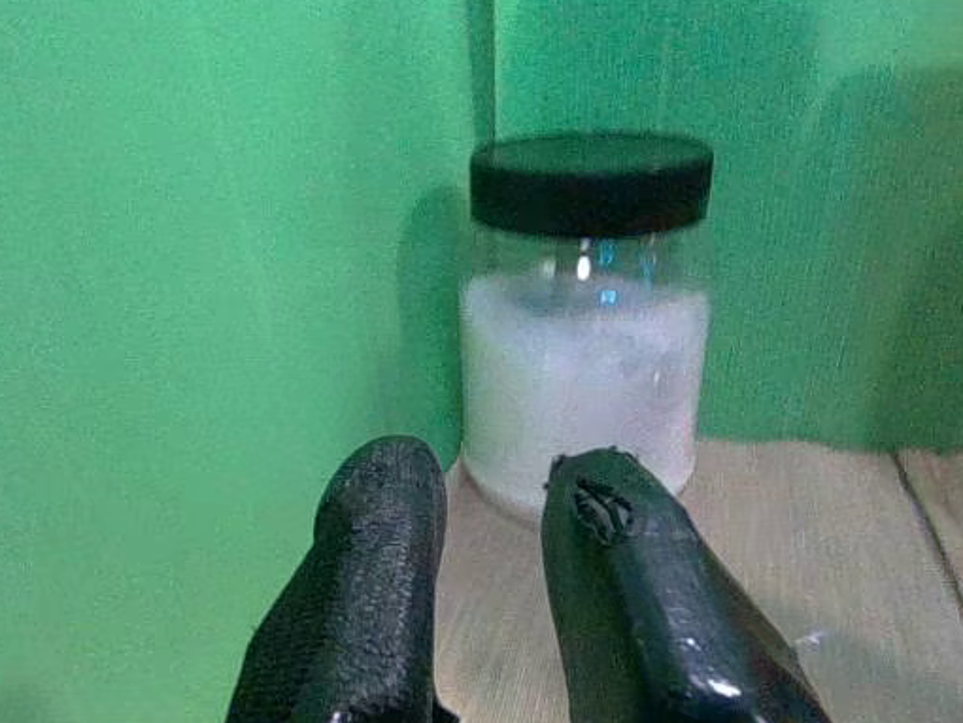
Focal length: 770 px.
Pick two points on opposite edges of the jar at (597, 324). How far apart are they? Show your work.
True span ~ 10.8 cm
Opposite edges: (461, 322), (706, 326)
Span in the image = sqrt((706 - 461)**2 + (326 - 322)**2) = 245 px
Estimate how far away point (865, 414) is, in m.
0.383
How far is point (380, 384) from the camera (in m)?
0.321
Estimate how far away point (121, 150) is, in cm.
18.7
